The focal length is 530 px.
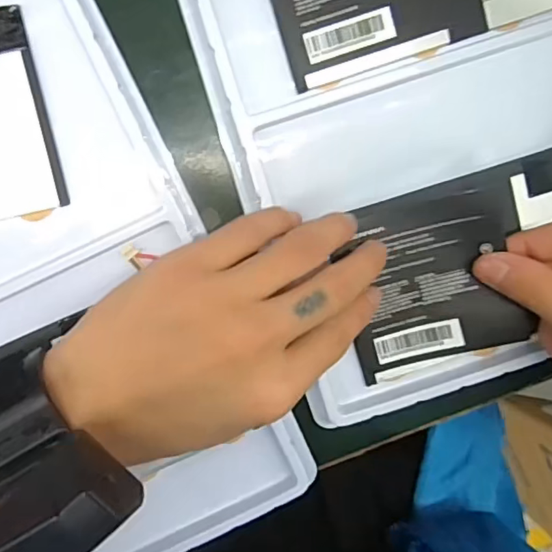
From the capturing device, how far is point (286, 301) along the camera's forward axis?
0.216m

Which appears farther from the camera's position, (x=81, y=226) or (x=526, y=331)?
(x=526, y=331)

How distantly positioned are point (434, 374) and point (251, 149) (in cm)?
15.0

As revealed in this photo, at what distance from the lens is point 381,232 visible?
10.80 inches

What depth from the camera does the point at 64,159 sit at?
0.243 meters

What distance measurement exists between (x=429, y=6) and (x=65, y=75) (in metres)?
0.176

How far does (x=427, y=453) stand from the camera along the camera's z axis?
39.8 centimetres

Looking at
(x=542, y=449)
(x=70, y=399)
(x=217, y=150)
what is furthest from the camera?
(x=542, y=449)

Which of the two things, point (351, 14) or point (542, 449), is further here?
point (542, 449)

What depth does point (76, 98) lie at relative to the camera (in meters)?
0.238

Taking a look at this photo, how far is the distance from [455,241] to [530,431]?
0.740 m

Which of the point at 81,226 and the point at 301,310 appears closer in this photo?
the point at 301,310

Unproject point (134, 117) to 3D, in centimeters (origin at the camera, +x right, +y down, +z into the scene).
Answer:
(-6.6, -7.3, 24.0)

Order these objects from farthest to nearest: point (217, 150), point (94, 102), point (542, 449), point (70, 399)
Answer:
point (542, 449) > point (217, 150) > point (94, 102) > point (70, 399)

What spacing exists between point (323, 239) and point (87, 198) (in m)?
0.113

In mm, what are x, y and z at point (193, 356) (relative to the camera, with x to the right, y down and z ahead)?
(-32, 30, 202)

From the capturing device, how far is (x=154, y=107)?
25.8 centimetres

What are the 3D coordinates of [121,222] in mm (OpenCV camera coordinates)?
(-74, -26, 248)

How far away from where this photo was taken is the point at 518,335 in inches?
10.88

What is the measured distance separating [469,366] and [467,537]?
104mm

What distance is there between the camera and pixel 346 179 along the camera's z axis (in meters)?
0.269

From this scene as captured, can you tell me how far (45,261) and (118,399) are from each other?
9.0 centimetres

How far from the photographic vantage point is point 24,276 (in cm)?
25.1
